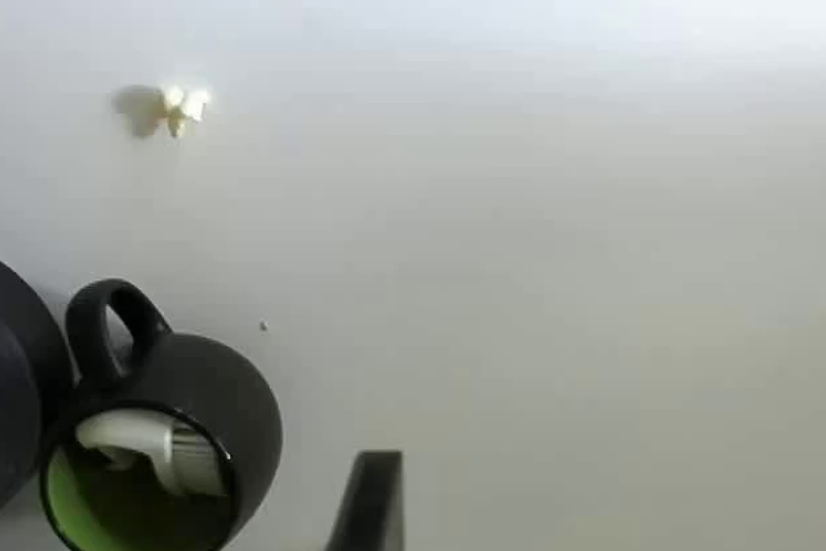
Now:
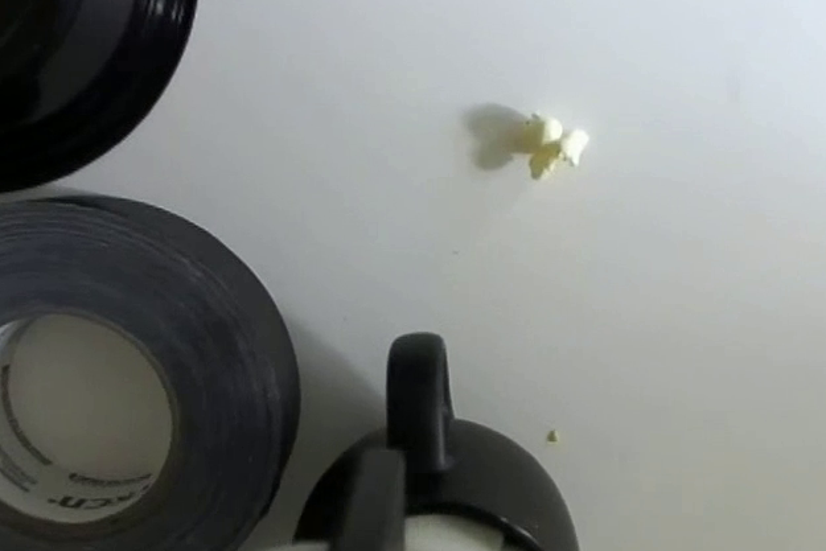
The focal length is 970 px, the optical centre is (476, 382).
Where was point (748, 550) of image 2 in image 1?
[445, 378]
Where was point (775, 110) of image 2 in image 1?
[345, 31]
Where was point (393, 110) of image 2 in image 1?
[56, 109]
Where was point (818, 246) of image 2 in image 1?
[417, 129]
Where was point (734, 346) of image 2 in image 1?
[378, 224]
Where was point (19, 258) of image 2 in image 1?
out of view
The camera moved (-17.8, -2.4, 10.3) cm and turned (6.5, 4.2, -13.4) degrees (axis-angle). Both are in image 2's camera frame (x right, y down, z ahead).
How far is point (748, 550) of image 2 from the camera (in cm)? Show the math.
Match in image 1: (445, 378)
Lens distortion: small
With the camera's turn undone = (445, 378) rotated by (-6.5, -4.2, 13.4) degrees = (363, 472)
Parallax in x = 363 - 748 = -385 px
Pixels from centre = 363 - 476 = -113 px
Depth = (focal length · move right - pixels from centre · move ahead) / parallax = (970 · (-17.8) - (-113) · 10.3) / (-385) = (-17266 - (-1163.9)) / (-385) = -16102.1 / (-385) = 41.8 cm
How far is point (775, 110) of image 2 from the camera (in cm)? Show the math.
Match in image 1: (345, 31)
Lens distortion: small
With the camera's turn undone = (345, 31) rotated by (-6.5, -4.2, 13.4) degrees = (349, 119)
Parallax in x = 349 - 775 = -426 px
Pixels from centre = 349 - 476 = -127 px
Depth = (focal length · move right - pixels from centre · move ahead) / parallax = (970 · (-17.8) - (-127) · 10.3) / (-426) = (-17266 - (-1308.1)) / (-426) = -15957.9 / (-426) = 37.5 cm
